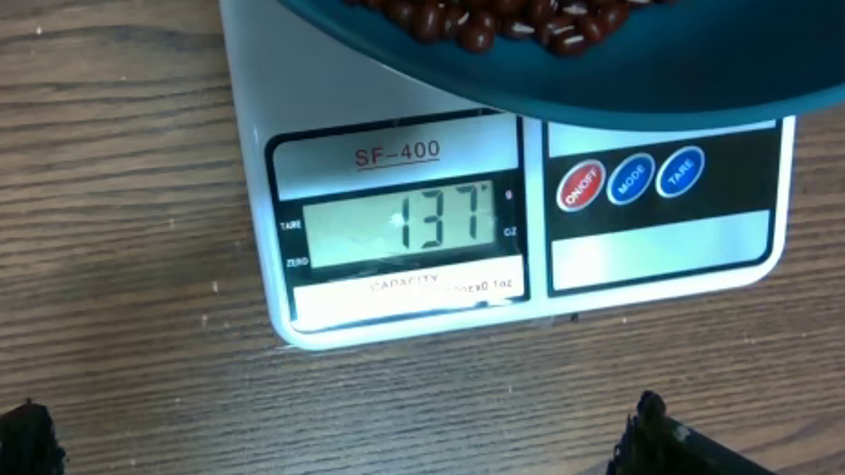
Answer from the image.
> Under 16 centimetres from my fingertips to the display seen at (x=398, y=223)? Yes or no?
yes
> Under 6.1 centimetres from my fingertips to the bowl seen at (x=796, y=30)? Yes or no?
no
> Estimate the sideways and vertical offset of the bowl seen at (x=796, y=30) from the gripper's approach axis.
right by 7.9 centimetres, up by 5.9 centimetres
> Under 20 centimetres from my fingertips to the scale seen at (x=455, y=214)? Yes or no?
yes
